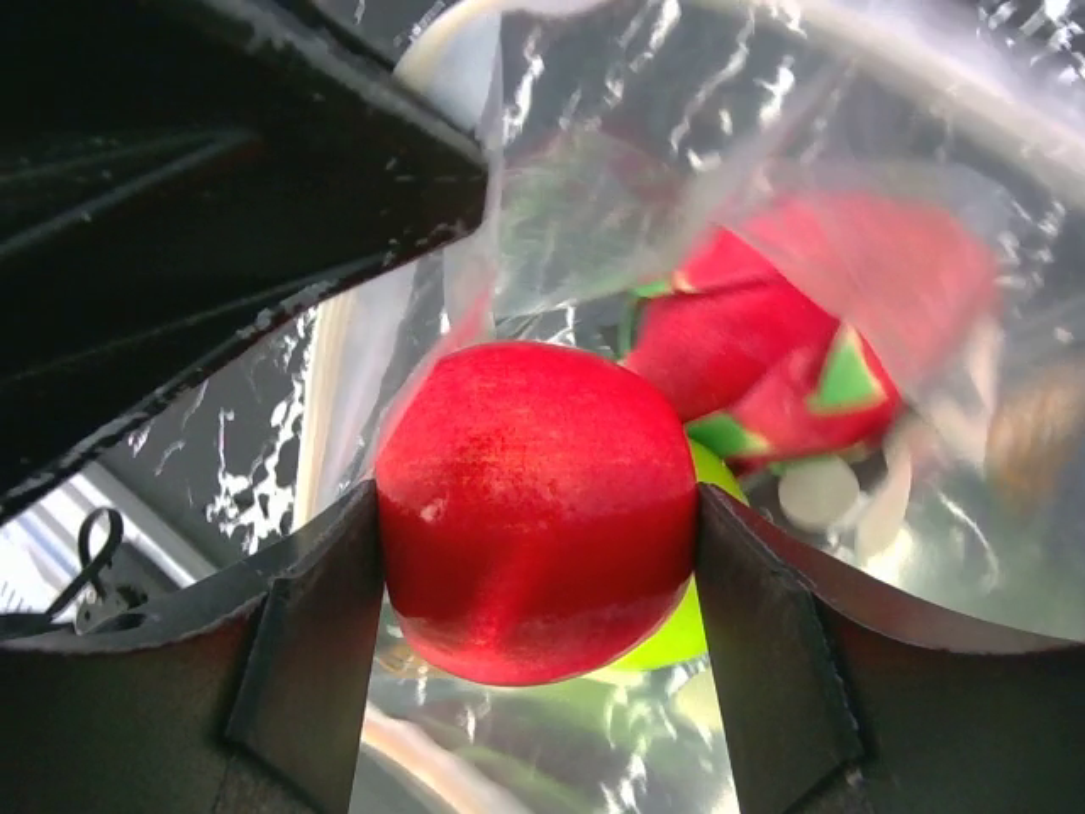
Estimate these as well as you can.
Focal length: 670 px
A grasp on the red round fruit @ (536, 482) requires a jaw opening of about 6.2 cm.
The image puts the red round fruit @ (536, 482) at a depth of 12.0 cm.
